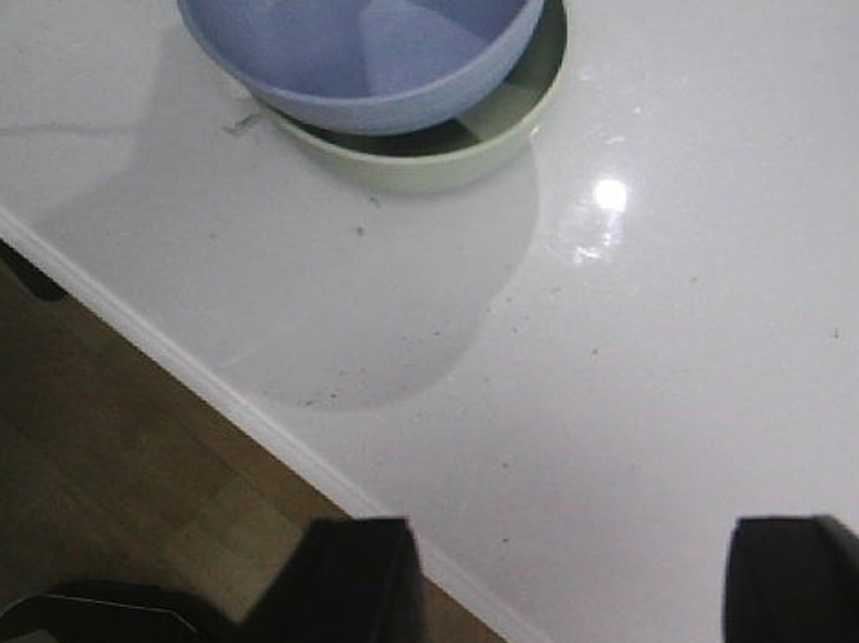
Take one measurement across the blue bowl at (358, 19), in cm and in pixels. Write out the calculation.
Real span: about 11.9 cm
Opposite edges: (190, 31), (535, 31)
Apparent span = 535 - 190 = 345 px
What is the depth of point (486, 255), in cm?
38.6
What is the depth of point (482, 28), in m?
0.400
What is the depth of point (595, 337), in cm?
37.6
